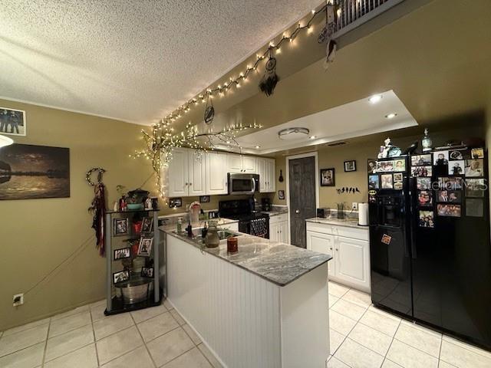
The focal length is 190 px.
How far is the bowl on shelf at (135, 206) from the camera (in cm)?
247.3
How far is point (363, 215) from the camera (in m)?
2.730
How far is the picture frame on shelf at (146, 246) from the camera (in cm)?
251.4
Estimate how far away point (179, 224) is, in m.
2.460
